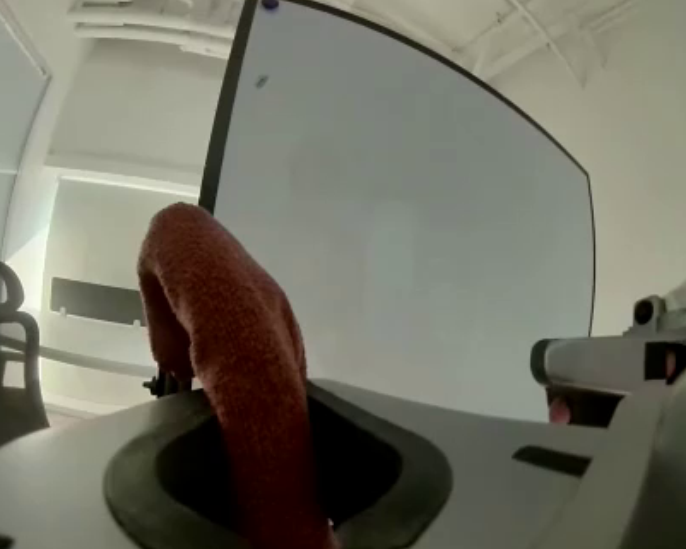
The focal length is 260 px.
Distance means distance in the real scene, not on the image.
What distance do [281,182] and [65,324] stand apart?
195.0cm

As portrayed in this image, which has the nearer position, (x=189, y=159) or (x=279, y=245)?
(x=279, y=245)

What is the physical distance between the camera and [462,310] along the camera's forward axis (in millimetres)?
442

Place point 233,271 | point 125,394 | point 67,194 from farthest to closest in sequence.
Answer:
1. point 125,394
2. point 67,194
3. point 233,271

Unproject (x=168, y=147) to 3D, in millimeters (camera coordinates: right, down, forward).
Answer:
(-1154, -884, 1370)

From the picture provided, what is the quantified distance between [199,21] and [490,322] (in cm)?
208.1

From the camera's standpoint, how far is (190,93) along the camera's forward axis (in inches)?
55.17

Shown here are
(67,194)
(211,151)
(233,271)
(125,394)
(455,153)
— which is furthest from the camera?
(125,394)

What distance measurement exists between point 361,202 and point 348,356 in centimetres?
20.7

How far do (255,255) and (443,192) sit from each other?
1.049 feet

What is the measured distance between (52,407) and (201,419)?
2.459 metres

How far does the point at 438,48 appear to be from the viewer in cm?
205.7

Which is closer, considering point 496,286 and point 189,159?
point 496,286

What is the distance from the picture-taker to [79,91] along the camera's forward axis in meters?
0.952

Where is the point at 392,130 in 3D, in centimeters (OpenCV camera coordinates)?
(8.6, -21.8, 37.7)

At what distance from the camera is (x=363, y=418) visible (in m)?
0.077

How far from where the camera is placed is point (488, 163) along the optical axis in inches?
19.10

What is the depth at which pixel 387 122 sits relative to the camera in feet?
1.225

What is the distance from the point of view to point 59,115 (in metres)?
0.881

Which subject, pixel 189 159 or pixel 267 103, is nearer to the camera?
pixel 267 103

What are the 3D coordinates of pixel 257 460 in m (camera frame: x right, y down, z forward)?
(-0.022, 0.057, 0.066)

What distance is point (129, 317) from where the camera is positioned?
1.285 metres

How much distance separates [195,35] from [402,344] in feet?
6.817
